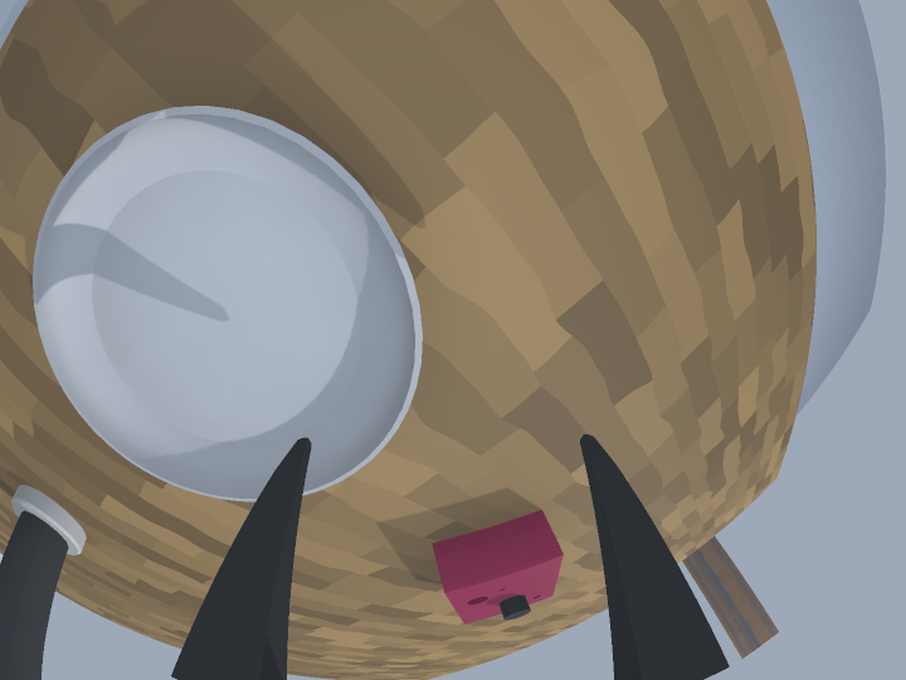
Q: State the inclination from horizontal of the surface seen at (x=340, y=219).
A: 30°.
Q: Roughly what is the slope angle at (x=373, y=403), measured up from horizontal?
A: 38°.
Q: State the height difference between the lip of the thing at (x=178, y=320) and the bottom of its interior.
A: 0.02 m.
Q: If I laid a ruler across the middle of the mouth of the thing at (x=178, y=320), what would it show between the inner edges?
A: 0.18 m.
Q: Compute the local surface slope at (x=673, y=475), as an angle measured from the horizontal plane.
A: 0°.
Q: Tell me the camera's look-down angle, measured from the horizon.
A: 57°.
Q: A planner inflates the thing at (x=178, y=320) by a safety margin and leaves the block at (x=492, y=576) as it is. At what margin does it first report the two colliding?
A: 0.14 m.
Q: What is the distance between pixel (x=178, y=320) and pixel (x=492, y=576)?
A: 0.26 m.
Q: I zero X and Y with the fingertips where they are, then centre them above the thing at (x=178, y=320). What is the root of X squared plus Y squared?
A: 0.10 m.
